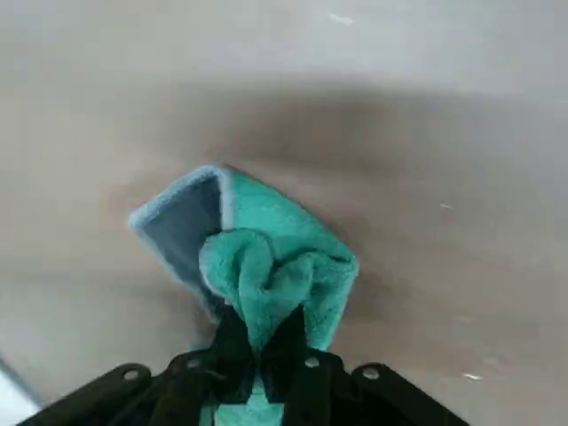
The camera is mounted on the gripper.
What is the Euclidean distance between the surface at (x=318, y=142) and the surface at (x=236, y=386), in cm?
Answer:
9.8 cm
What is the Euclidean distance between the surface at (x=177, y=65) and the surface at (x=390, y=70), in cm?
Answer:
8.7 cm
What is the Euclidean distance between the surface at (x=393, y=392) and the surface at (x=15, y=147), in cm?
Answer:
19.8 cm
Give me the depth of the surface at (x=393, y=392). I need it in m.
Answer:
0.090 m
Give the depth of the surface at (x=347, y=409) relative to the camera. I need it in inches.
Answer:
3.6 in
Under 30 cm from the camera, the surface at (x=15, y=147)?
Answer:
yep
